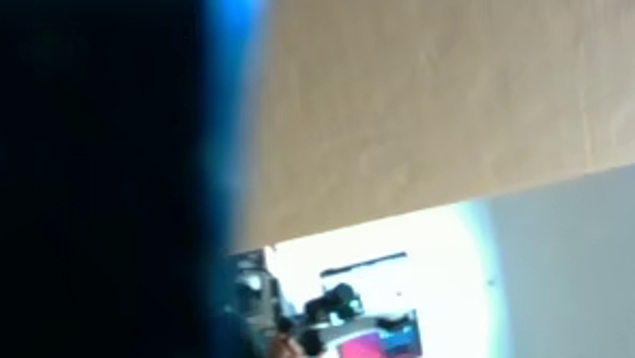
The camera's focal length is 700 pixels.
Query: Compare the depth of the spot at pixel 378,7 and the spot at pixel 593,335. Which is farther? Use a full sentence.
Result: Seen from the camera, of the spot at pixel 378,7 and the spot at pixel 593,335 the further one is the spot at pixel 593,335.
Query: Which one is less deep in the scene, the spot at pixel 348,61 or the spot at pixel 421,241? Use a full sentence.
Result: The spot at pixel 348,61 and the spot at pixel 421,241 differ in depth, and the closer of them is the spot at pixel 348,61.
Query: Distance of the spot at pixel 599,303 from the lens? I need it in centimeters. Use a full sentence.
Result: The spot at pixel 599,303 lies at roughly 413.9 cm from the camera.
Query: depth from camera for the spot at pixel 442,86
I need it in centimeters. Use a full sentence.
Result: The range from the camera to the spot at pixel 442,86 is 89.3 cm.
